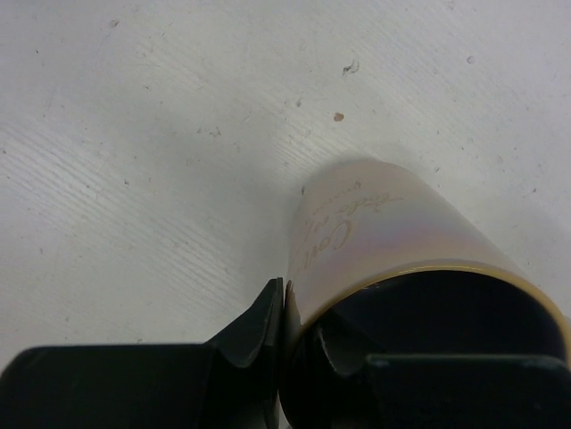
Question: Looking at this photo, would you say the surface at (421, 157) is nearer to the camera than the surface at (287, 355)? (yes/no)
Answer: no

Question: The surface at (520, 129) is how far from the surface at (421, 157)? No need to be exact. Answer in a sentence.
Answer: I'd say 0.06m.

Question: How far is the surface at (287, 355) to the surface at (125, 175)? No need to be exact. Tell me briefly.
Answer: Around 0.14m.

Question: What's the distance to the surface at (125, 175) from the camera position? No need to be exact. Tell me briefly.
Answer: Around 0.19m.

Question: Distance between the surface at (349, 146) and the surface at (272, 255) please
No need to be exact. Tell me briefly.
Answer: Looks like 0.08m.

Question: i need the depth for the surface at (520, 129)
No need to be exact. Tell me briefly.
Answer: Maybe 0.21m.

